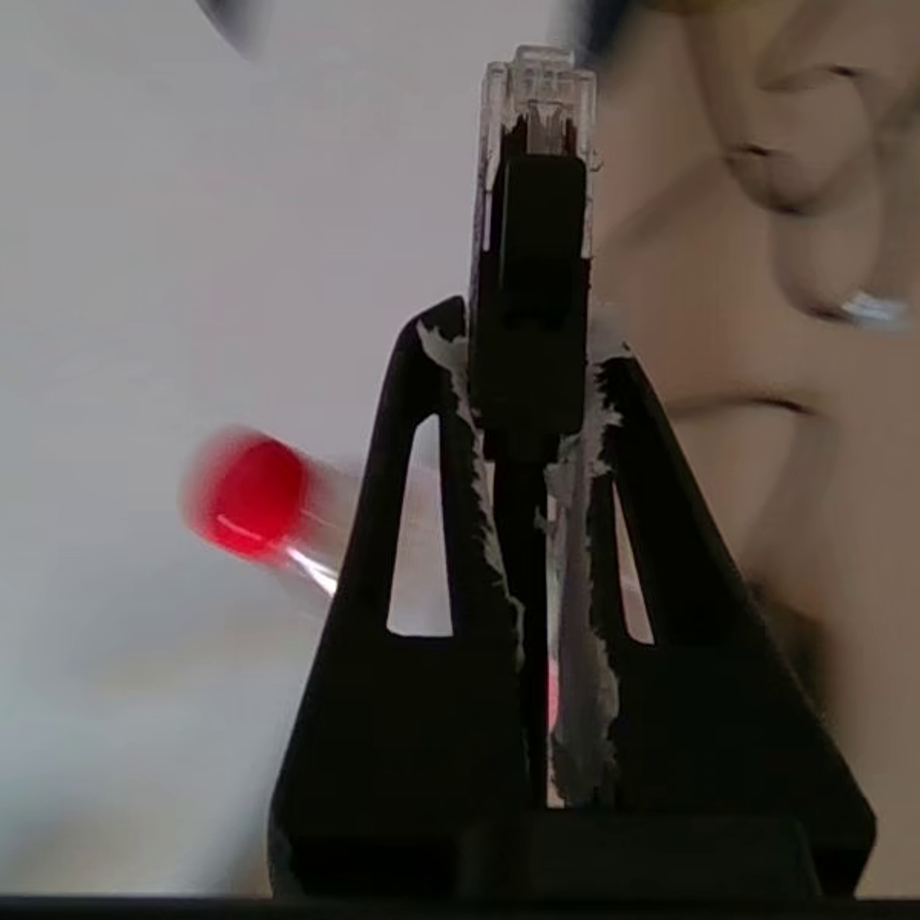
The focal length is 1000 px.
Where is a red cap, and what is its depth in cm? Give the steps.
Location: (255, 477)
Edges: (223, 548), (274, 438)
Span in the image = sqrt((274 - 223)^2 + (548 - 438)^2) = 121 px
Actual span: about 3.2 cm
Distance from the camera = focal length * actual span / span in the image = 1000 * 3.2 / 121 = 26.4 cm
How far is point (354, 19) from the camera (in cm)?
48.2
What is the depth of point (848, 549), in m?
0.357
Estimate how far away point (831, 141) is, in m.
0.446
